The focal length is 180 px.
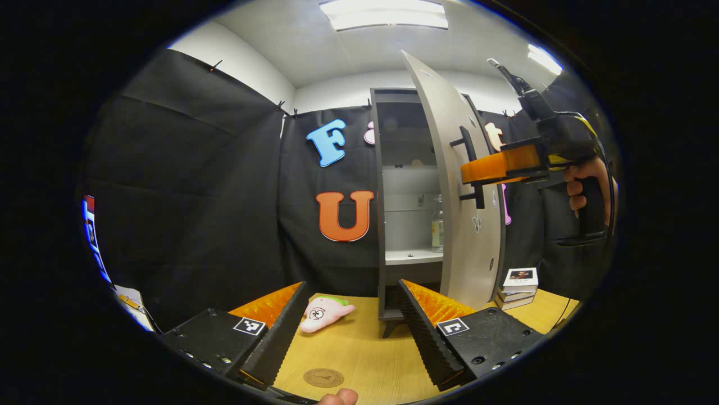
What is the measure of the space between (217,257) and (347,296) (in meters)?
0.68

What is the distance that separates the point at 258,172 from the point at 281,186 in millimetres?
179

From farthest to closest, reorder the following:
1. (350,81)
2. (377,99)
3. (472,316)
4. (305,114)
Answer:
(350,81), (305,114), (377,99), (472,316)

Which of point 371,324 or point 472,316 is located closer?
point 472,316

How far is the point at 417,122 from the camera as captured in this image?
27.38 inches

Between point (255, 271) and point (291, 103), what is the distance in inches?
75.06

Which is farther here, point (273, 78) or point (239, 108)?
point (273, 78)

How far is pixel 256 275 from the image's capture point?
76.5 centimetres

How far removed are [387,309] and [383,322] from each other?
16.6 centimetres

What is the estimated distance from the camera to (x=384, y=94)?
1.736ft

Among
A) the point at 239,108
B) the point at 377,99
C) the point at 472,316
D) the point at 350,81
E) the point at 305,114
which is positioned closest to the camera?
the point at 472,316

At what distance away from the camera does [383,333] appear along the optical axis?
1.527 feet

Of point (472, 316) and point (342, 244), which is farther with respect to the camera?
point (342, 244)

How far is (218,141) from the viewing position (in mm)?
634

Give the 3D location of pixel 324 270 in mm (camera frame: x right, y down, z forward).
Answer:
(-187, 420, 927)

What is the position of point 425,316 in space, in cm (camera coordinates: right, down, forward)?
(4.2, 7.9, 8.5)

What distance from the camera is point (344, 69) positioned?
1.49m

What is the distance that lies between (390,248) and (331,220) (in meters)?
0.37

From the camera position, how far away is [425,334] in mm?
71

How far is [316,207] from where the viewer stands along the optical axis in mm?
975

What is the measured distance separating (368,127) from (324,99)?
3.083 feet

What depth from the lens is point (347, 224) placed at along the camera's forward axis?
934 mm

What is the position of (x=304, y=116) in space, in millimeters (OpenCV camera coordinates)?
(-384, -709, 1104)
